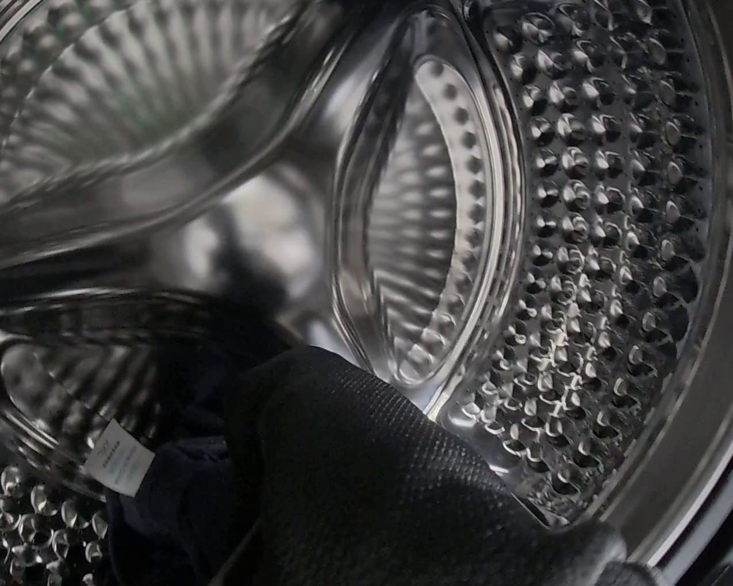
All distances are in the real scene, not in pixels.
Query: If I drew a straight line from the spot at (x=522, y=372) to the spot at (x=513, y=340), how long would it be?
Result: 34 mm
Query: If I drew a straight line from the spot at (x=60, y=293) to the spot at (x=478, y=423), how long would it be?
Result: 359 mm
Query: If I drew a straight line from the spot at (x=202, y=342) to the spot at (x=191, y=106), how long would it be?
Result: 138 mm
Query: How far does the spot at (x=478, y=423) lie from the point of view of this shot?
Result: 278 mm
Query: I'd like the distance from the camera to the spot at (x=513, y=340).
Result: 287 mm
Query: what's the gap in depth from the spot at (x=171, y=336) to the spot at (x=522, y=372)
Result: 110 mm
